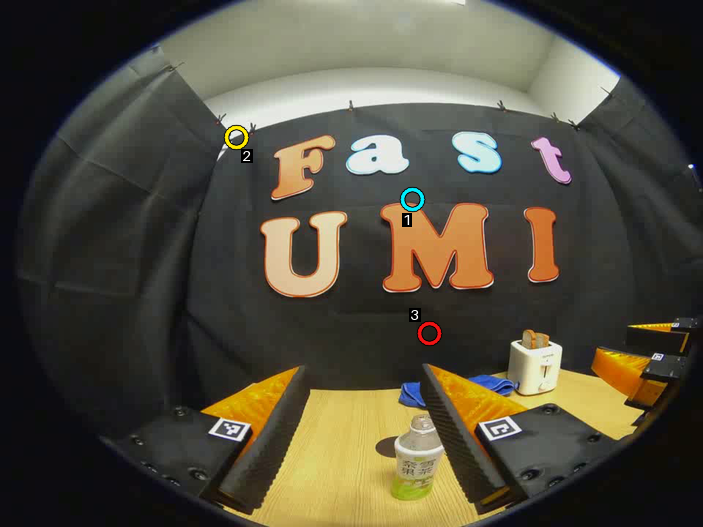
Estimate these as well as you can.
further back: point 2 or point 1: point 2
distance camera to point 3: 67.1 cm
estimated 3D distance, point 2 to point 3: 141.6 cm
